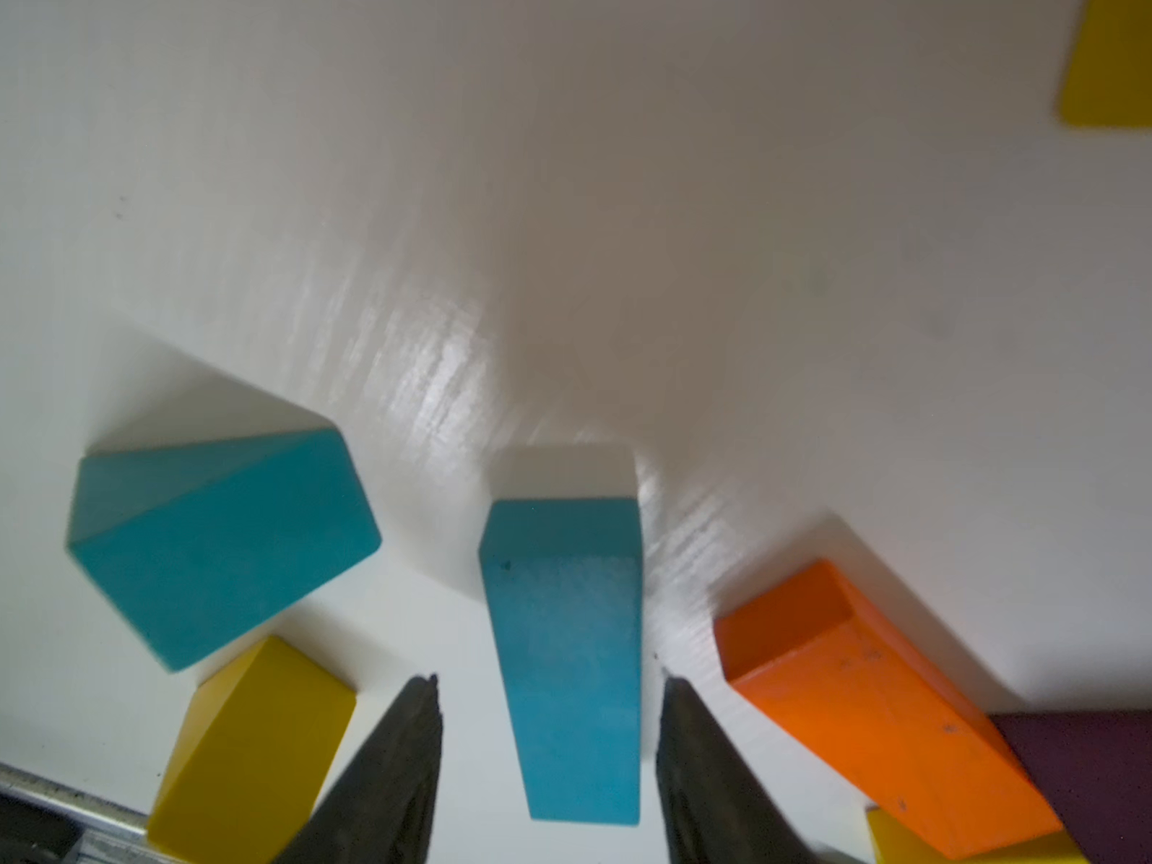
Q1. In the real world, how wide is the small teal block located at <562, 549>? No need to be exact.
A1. The small teal block located at <562, 549>: about 3cm.

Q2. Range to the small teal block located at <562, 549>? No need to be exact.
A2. Close to 8cm.

